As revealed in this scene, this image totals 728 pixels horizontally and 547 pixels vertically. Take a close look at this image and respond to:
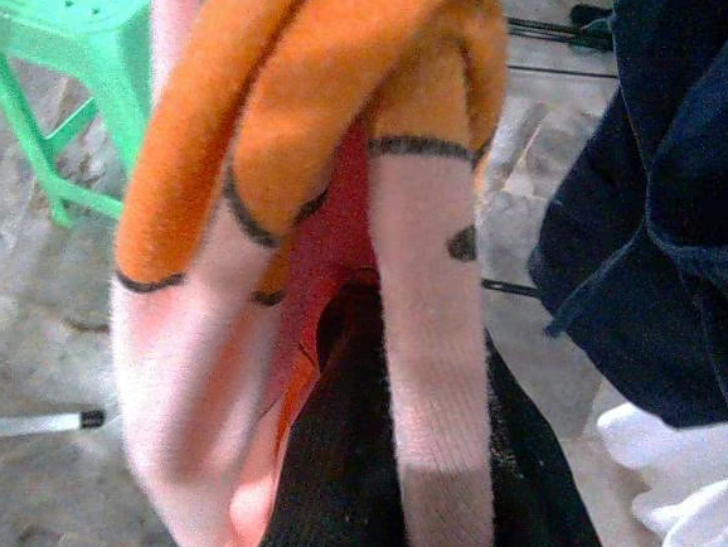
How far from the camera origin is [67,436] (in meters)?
0.73

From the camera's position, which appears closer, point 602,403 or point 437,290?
point 437,290

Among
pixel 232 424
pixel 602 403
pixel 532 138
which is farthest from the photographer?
pixel 532 138

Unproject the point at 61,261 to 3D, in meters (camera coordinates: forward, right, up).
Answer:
(0.868, -0.523, 0.021)

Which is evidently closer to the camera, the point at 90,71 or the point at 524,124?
the point at 90,71

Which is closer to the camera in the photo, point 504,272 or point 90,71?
point 90,71

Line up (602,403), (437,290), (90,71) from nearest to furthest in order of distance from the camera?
(437,290) < (90,71) < (602,403)

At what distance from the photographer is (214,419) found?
76mm

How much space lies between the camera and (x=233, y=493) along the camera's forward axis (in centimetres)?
9.2

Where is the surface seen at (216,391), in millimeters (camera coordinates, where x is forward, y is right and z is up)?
(73, -21, -17)

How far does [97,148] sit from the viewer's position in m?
0.99

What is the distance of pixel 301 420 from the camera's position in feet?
0.21

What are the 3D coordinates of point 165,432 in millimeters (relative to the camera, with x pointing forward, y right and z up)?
(74, -29, -23)

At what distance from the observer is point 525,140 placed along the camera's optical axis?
1.04 meters

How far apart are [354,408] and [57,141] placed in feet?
3.17

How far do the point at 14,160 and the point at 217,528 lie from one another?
112.3cm

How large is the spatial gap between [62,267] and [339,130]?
95.3 cm

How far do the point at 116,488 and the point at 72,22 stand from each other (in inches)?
23.31

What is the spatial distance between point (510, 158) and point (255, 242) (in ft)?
3.35

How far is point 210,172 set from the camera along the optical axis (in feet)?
0.20

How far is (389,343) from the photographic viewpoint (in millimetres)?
58

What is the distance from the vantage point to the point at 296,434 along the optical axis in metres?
0.06

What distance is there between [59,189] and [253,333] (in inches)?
36.00
